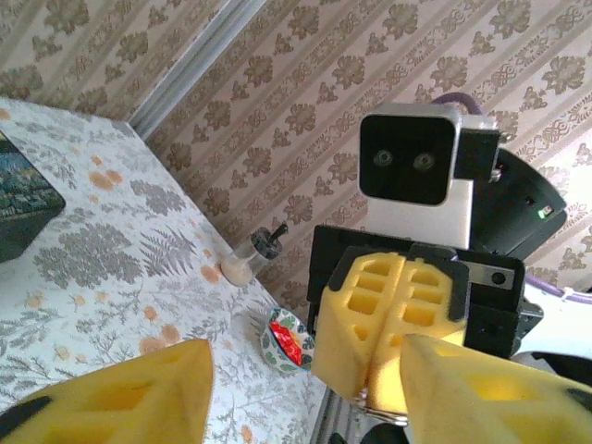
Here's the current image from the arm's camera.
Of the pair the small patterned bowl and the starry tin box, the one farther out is the small patterned bowl.
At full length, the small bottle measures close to 154 mm.
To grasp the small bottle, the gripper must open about 62 mm.
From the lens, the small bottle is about 658 mm away.
